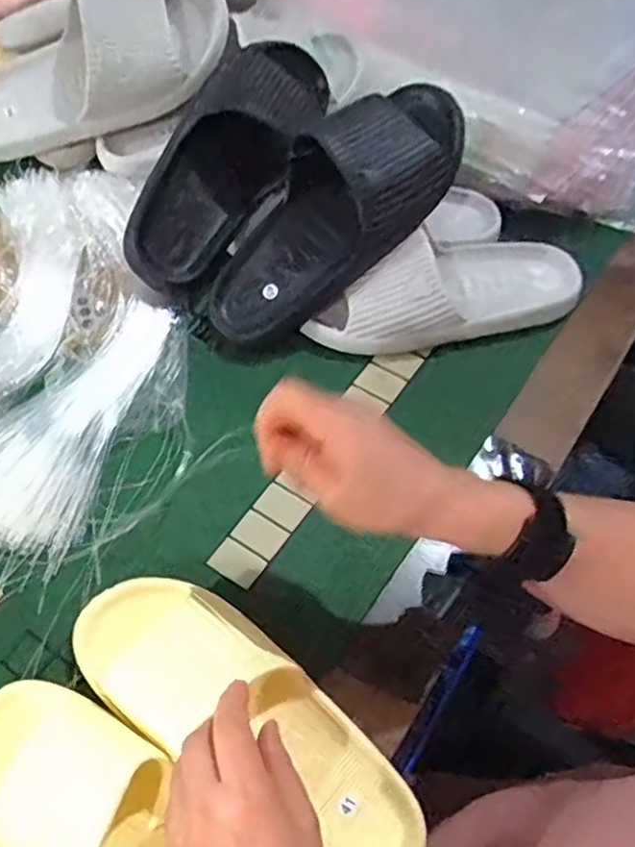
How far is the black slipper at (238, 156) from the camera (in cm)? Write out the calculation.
Edge pixels: (299, 47), (143, 281)
True size across the view ≈ 26.1 cm
Size in the image = √((299 - 143)² + (281 - 47)²) = 281 px
Focal length ≈ 670 px
Distance = focal length · true size / size in the image = 670 · 26.1 / 281 = 62.2 cm
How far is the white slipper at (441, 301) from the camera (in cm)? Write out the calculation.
Edge pixels: (299, 330), (579, 269)
True size across the view ≈ 26.3 cm
Size in the image = √((579 - 299)² + (330 - 269)²) = 287 px
Distance = focal length · true size / size in the image = 670 · 26.3 / 287 = 61.4 cm
